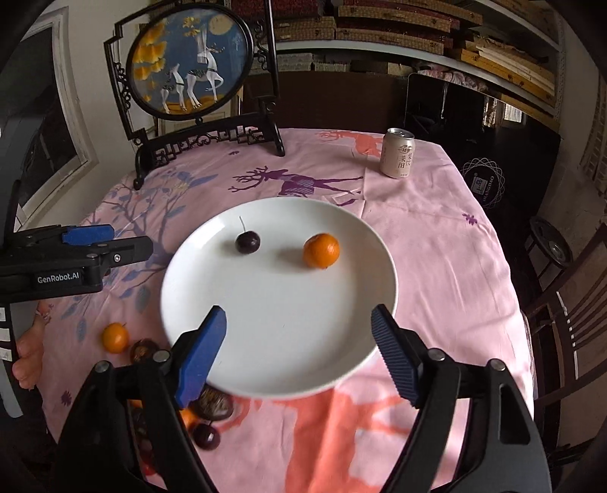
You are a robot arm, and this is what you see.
Along the viewing direction, how far away is the spot at pixel column 273, row 49?
[A] 37 centimeters
[B] 64 centimeters
A
Give me the range from the camera to the spot at pixel column 370, row 312.
[A] 32 centimeters
[B] 15 centimeters
[C] 21 centimeters
[D] 10 centimeters
C
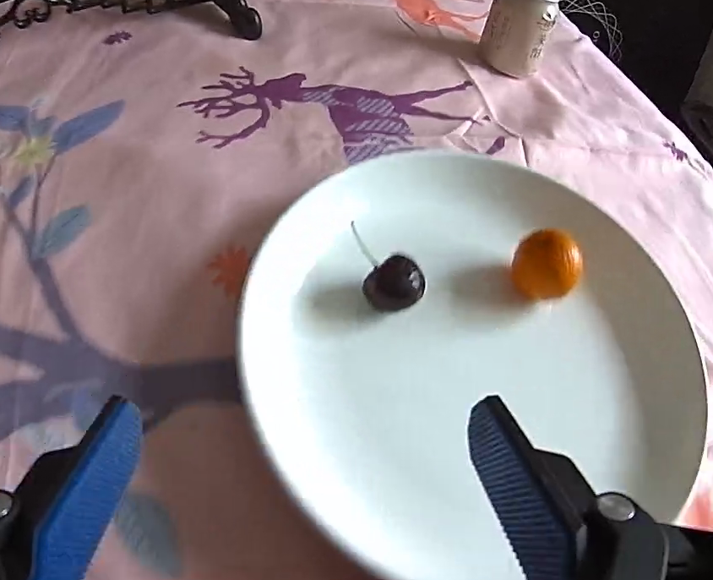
Along the viewing direction, how far away is the spot at pixel column 524, row 390?
[A] 12 centimeters
[B] 52 centimeters
[C] 107 centimeters
[D] 25 centimeters
D
Give me the range from the camera to the spot at pixel column 438, row 183.
[A] 280 centimeters
[B] 30 centimeters
[C] 134 centimeters
[D] 64 centimeters
B
